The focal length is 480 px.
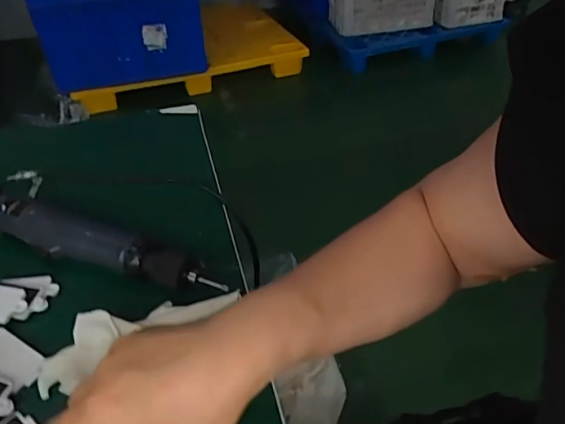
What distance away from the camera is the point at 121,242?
436mm

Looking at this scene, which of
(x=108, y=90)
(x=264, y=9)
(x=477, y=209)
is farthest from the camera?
(x=264, y=9)

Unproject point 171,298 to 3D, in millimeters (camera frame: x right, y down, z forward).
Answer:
(-94, 73, 415)

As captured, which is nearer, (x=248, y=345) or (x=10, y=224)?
(x=248, y=345)

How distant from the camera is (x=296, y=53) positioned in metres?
2.397

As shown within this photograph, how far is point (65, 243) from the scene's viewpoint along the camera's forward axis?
45.1 cm

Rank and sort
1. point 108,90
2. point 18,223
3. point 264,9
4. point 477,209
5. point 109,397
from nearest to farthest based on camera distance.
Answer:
point 109,397 → point 477,209 → point 18,223 → point 108,90 → point 264,9

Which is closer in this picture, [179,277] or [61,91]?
[179,277]

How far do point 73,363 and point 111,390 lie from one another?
0.412 feet

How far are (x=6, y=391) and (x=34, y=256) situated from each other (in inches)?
5.35

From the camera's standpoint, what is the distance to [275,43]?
2.470m

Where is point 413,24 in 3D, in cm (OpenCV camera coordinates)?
(66.2, -94.4, 243.2)

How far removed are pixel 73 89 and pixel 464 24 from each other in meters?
1.919

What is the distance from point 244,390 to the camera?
0.271 metres

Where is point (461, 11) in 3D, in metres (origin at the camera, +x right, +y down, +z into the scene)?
(0.906, -1.015, 2.426)

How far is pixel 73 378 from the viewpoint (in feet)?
1.176

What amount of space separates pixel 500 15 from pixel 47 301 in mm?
2723

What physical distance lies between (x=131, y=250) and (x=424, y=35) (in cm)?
234.1

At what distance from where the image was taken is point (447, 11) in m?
2.423

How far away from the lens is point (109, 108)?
211.1 cm

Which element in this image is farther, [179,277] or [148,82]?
[148,82]

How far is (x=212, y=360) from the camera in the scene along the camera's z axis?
26.7 cm

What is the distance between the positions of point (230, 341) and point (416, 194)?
192mm
